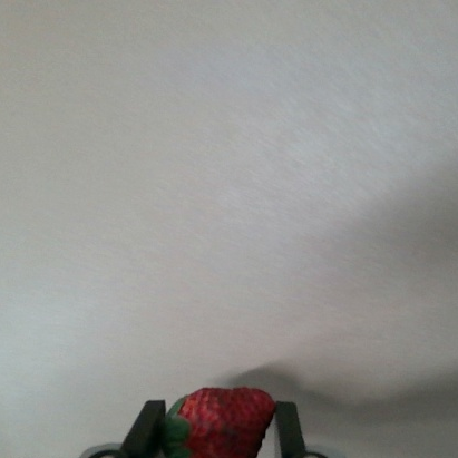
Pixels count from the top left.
the strawberry separation from fingertips (cm) ... 2.8
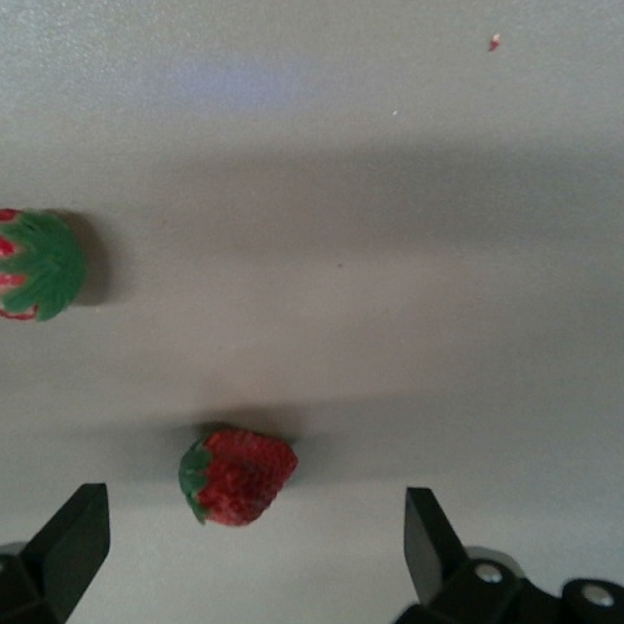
the strawberry @ (234, 471) separation from fingertips (cm) ... 1.2
